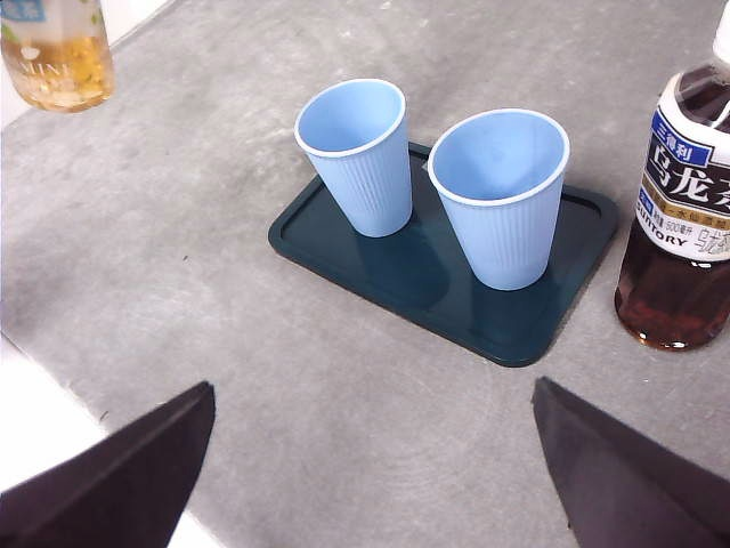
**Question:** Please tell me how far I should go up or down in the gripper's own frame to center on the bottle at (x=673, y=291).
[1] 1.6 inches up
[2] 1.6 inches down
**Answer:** [2]

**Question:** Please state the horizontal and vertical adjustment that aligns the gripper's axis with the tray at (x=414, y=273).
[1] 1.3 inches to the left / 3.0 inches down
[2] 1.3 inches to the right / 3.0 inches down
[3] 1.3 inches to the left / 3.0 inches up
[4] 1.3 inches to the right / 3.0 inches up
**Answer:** [2]

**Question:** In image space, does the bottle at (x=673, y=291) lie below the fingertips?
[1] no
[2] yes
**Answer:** [1]

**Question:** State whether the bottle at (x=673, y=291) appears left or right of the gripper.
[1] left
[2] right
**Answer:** [2]

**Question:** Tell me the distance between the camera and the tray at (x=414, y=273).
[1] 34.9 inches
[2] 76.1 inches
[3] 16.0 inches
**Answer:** [3]

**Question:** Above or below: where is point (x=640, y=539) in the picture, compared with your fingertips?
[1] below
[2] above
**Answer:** [1]

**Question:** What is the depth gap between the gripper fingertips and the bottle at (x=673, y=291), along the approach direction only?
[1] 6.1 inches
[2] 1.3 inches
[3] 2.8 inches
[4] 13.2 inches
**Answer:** [1]

